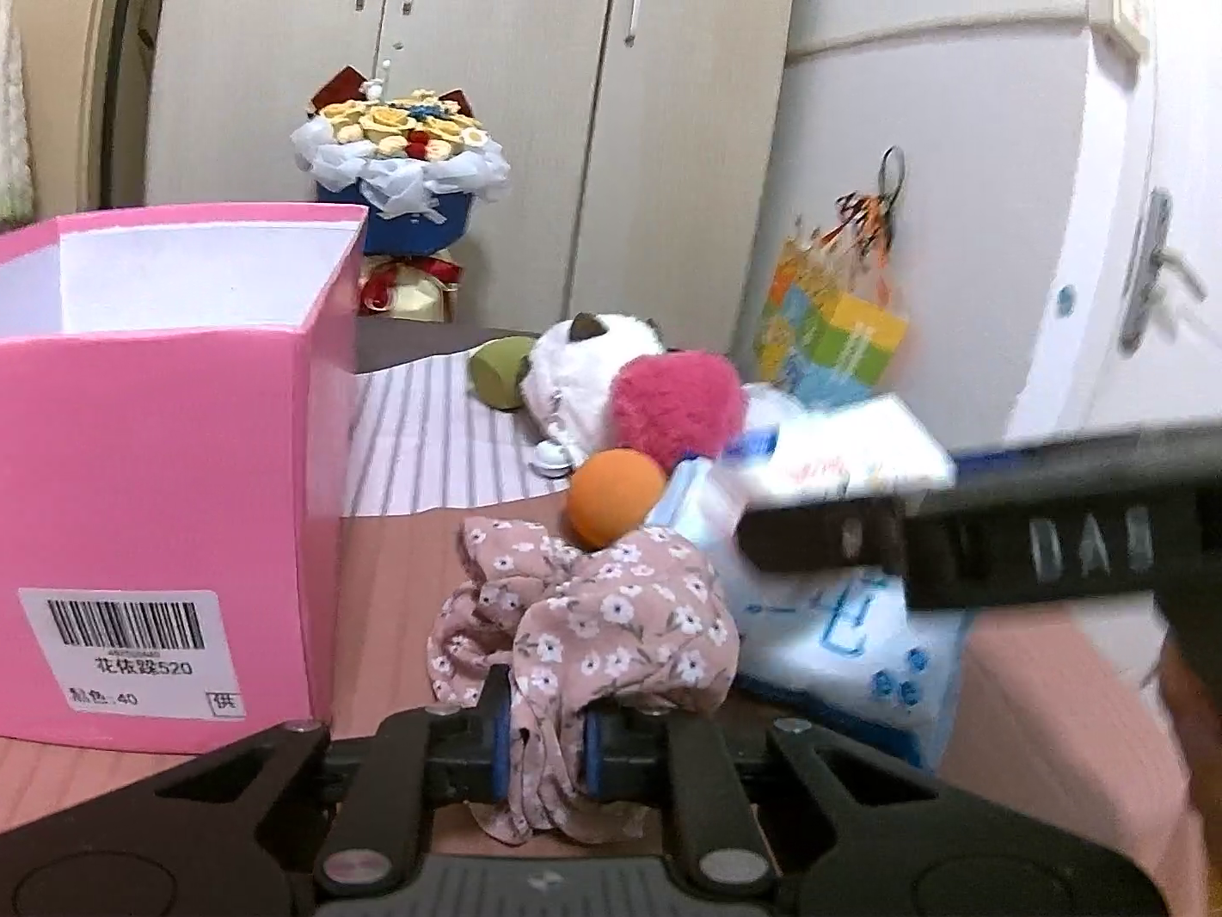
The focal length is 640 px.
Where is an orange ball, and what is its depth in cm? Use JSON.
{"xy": [617, 487], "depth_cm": 23.8}
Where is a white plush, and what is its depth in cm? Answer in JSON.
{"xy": [565, 390], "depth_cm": 29.7}
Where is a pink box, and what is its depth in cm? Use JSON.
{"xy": [96, 417], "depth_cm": 9.1}
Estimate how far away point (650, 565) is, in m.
0.137
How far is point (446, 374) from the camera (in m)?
0.403
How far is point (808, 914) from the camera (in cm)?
5.0
